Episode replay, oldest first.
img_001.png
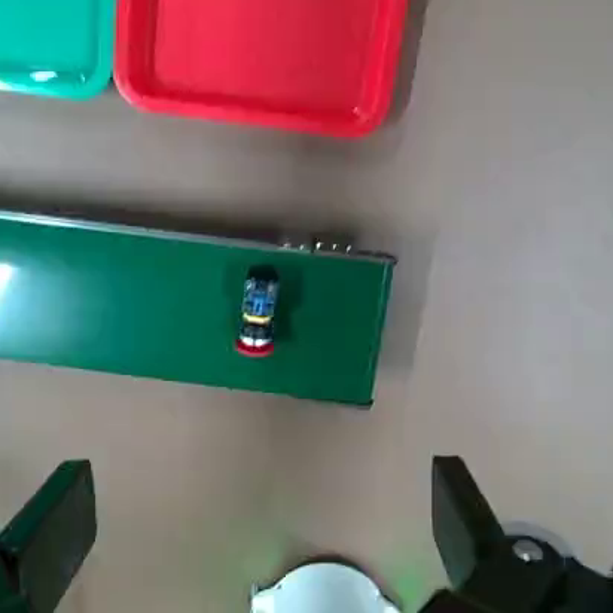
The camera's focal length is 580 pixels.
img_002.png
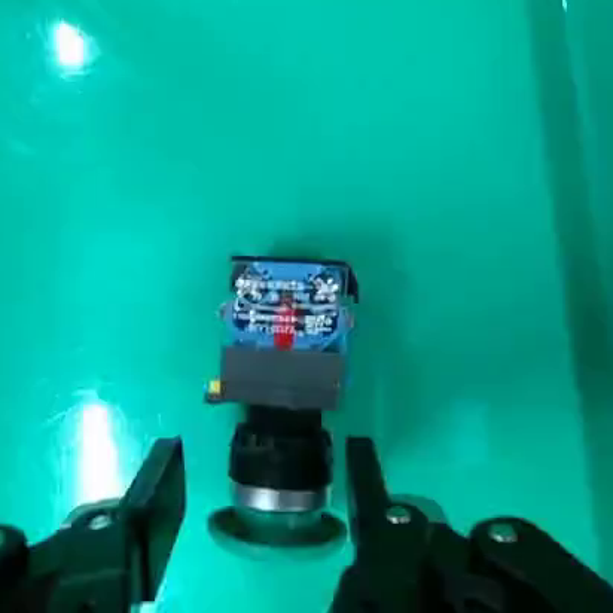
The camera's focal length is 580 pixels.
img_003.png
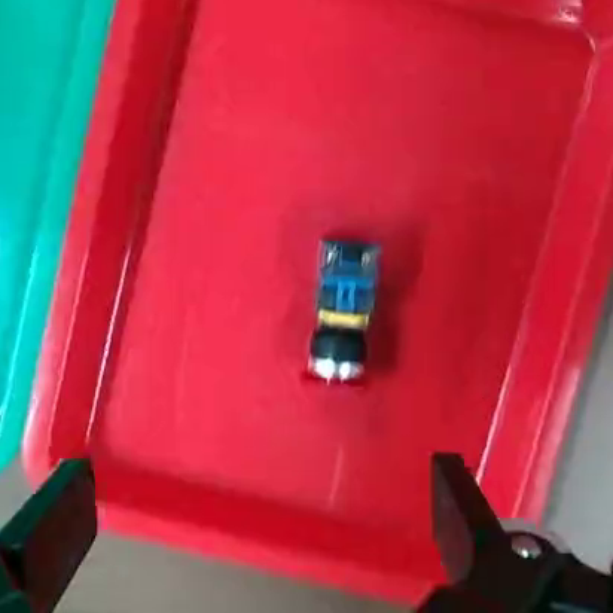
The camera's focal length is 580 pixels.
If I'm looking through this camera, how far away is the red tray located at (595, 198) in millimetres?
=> Approx. 278 millimeters.
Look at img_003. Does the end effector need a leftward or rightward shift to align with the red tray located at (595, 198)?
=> Right.
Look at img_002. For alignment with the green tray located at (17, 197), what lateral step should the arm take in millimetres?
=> Left: 88 millimeters.
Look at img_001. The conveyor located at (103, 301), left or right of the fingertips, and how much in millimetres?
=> Left: 185 millimeters.
